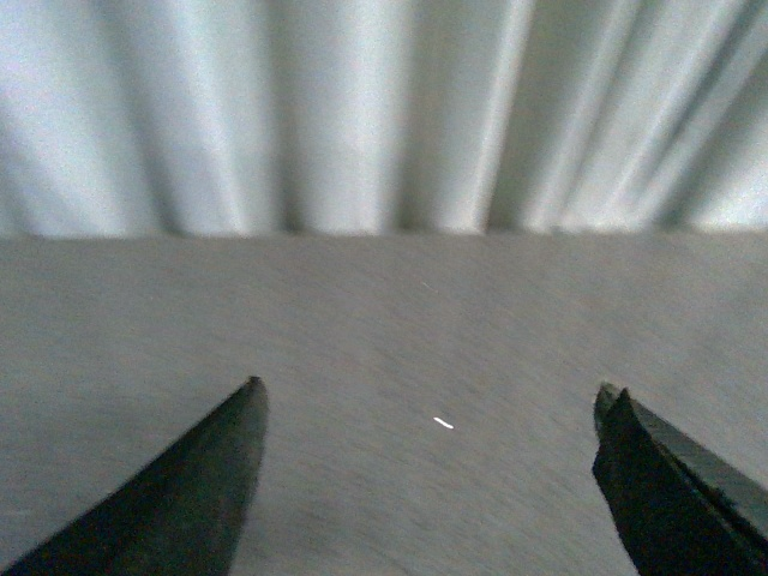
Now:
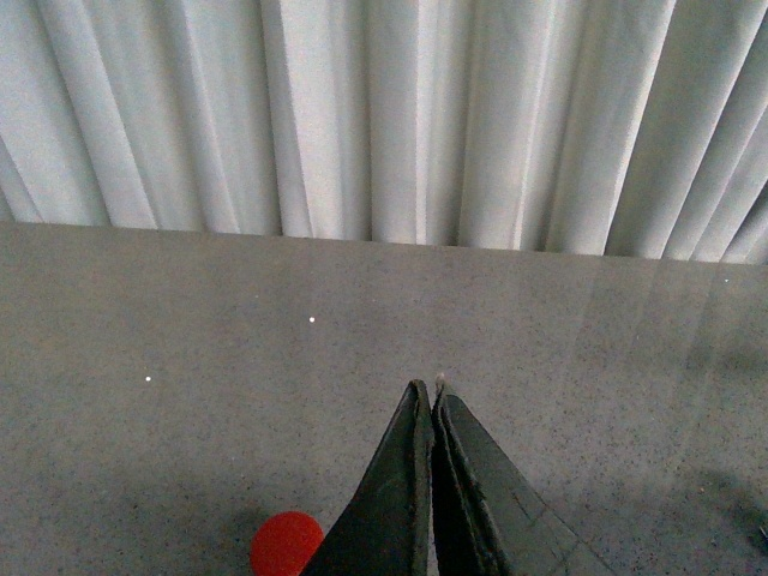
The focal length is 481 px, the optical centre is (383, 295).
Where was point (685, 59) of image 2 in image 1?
out of view
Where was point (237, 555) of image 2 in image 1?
out of view
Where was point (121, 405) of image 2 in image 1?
out of view
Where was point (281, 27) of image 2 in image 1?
out of view
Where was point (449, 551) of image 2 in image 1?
on the gripper
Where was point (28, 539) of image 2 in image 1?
out of view
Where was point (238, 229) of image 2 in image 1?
out of view
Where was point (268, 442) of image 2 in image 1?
out of view
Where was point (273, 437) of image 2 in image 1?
out of view
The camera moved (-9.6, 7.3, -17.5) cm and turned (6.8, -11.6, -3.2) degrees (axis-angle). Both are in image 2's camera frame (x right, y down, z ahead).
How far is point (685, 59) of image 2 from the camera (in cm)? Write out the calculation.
Same point in image 1: out of view, so can't triangulate
Depth: about 52.9 cm
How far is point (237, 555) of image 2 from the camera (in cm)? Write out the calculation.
Same point in image 1: out of view, so can't triangulate
Depth: about 31.4 cm
